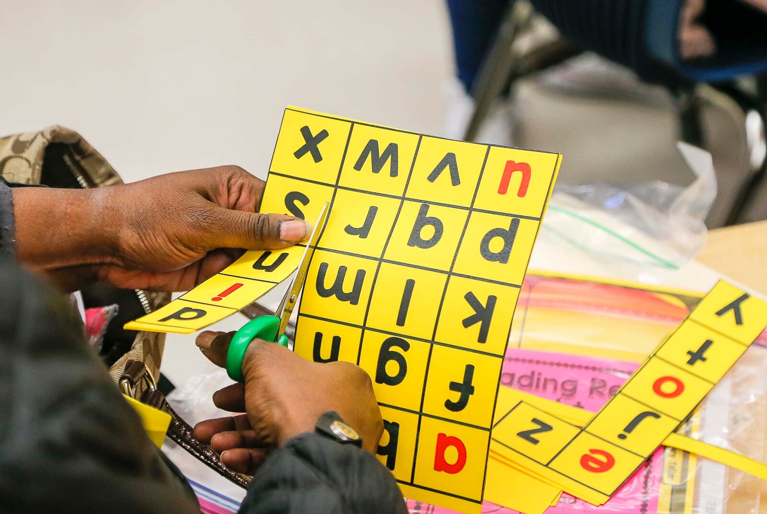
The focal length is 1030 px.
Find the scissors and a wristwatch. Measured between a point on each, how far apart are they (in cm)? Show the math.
Scissors: pixel (282, 312), depth ≈ 85.3 cm
Wristwatch: pixel (337, 429), depth ≈ 71.7 cm
Difference across the image ≈ 9.1 cm
Depth difference = 85.3 − 71.7 = 13.6 cm
Straight-line distance = √(difference across the image² + depth difference²) = √(9.1² + 13.6²) = 16.4 cm
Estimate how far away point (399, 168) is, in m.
0.86
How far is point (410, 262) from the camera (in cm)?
83.5
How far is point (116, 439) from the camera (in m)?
0.54
